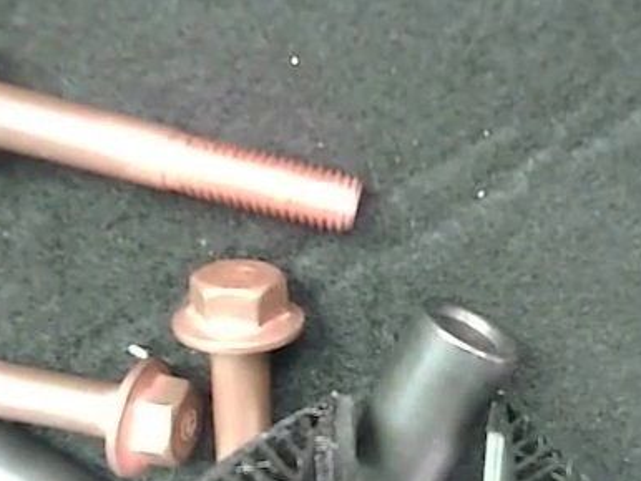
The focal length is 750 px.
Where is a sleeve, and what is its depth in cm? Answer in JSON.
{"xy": [429, 398], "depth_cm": 13.4}
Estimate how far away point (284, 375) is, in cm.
15.6
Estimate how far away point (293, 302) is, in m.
0.150
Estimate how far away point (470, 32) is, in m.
0.129
